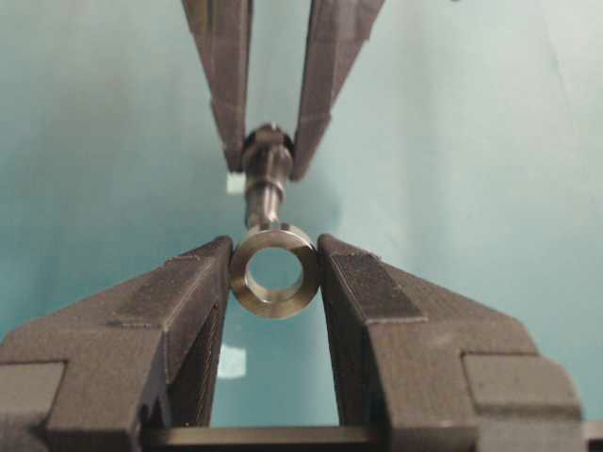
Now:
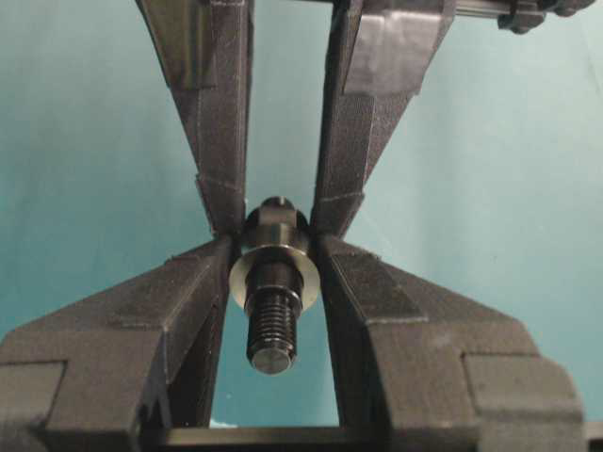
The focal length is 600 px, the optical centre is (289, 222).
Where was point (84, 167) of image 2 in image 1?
[110, 131]
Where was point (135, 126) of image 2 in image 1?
[153, 99]
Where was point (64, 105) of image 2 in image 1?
[93, 82]
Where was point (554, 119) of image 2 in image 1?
[509, 99]
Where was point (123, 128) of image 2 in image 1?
[143, 101]
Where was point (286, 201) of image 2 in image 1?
[277, 126]
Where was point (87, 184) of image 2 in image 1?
[112, 144]
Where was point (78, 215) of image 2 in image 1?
[105, 168]
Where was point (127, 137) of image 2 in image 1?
[146, 108]
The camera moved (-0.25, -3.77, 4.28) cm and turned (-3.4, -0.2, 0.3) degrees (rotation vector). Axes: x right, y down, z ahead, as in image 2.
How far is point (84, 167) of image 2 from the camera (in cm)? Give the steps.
Same point in image 1: (110, 131)
Lens distortion: small
Corrected for the turn = (110, 131) rotated by (3.4, 0.2, -0.3) degrees = (110, 95)
Parallax in y = 95 - 167 = -72 px
Pixels from centre = 95 - 222 = -127 px
Depth = (focal length * move down - pixels from centre * move ahead) / parallax = (600 * (-3.77) - (-127) * 4.28) / (-72) = (-2262 - (-543.56)) / (-72) = -1718.44 / (-72) = 23.9 cm
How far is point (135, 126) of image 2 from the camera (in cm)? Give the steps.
Same point in image 1: (153, 99)
Lens distortion: small
Corrected for the turn = (153, 99) rotated by (3.4, 0.2, -0.3) degrees = (153, 62)
Parallax in y = 62 - 126 = -64 px
Pixels from centre = 62 - 222 = -160 px
Depth = (focal length * move down - pixels from centre * move ahead) / parallax = (600 * (-3.77) - (-160) * 4.28) / (-64) = (-2262 - (-684.8)) / (-64) = -1577.2 / (-64) = 24.6 cm
